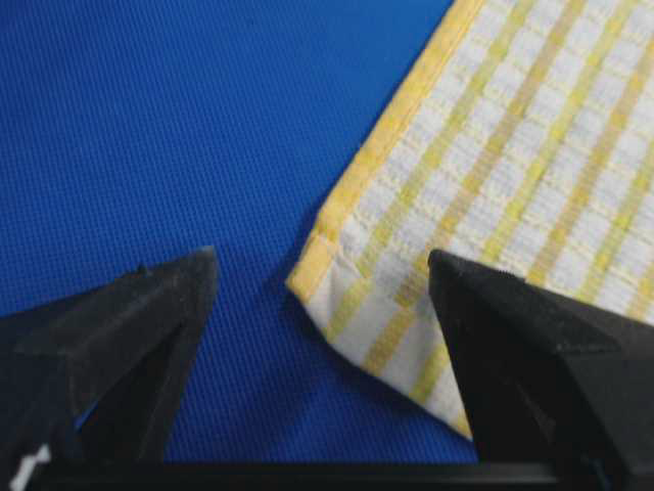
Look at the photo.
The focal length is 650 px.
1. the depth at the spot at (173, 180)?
Close to 17.9 centimeters.
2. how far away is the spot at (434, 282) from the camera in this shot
Around 15.7 centimeters.
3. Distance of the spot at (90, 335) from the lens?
10.0 centimeters from the camera.
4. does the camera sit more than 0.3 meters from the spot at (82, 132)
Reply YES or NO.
NO.
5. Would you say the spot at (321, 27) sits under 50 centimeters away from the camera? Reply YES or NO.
YES.
